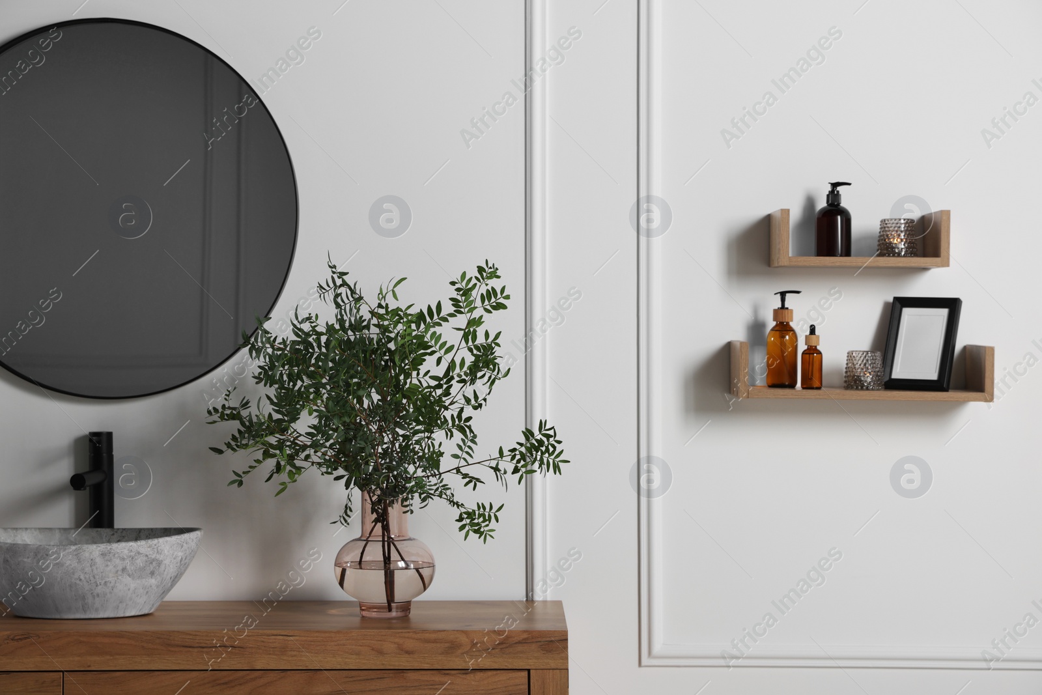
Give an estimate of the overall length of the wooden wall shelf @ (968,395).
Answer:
0.50 m.
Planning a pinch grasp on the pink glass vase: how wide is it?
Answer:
0.18 m.
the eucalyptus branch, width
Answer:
0.60 m.
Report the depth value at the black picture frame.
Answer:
2.03 m.
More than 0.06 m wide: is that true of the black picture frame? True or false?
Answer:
True.
